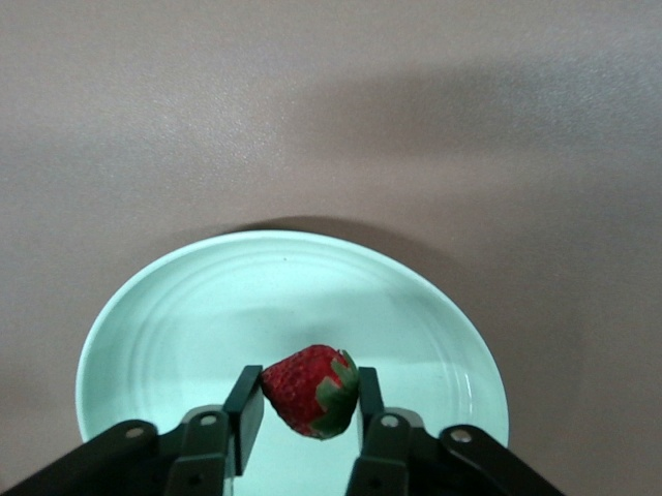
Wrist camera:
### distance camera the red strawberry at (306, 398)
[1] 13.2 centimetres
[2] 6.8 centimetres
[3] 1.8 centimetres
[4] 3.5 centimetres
1

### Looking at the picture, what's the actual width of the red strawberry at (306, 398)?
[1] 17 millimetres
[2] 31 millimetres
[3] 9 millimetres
2

